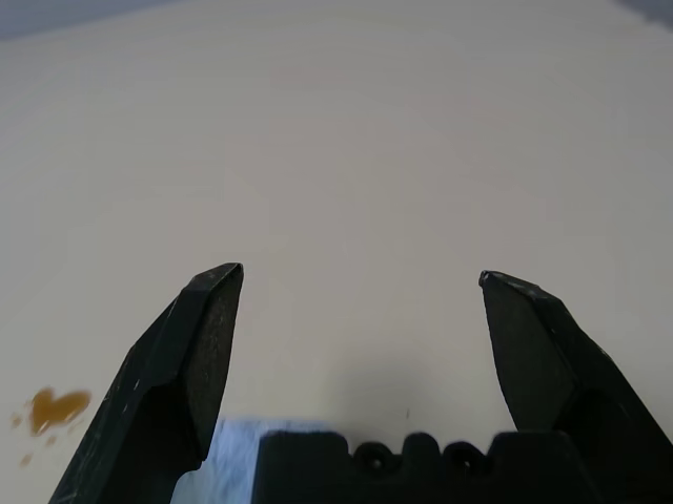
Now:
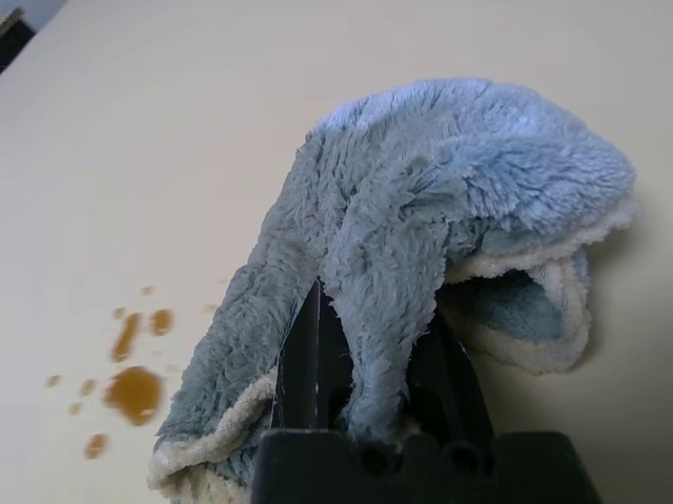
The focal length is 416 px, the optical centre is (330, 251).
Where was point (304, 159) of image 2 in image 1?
out of view
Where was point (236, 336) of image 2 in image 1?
out of view
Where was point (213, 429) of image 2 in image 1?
out of view
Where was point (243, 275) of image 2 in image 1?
out of view
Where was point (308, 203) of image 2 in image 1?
out of view
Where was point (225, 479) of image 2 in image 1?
out of view
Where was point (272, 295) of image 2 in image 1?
out of view
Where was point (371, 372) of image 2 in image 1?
out of view
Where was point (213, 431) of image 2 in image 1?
out of view
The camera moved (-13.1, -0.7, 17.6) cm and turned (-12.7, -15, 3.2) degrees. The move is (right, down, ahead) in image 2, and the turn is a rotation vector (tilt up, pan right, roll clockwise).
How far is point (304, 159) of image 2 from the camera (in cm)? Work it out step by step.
Match in image 1: out of view, so can't triangulate
Depth ~ 12.0 cm
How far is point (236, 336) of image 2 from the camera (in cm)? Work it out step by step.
Match in image 1: out of view, so can't triangulate
Depth ~ 10.8 cm
